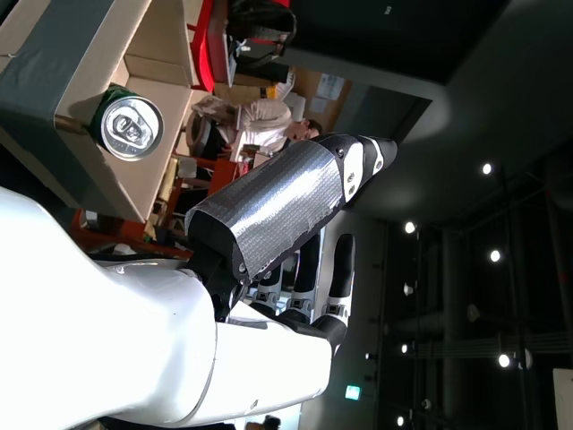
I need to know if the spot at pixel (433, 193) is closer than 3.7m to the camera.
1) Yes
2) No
2
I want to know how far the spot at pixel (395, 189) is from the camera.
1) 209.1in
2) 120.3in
1
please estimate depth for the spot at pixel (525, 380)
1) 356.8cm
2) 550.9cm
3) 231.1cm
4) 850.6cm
1
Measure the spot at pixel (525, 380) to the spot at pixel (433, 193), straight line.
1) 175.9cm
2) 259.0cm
2
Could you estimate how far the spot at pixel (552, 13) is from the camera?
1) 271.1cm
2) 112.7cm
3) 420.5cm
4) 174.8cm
1
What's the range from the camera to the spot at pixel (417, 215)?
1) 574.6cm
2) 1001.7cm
1
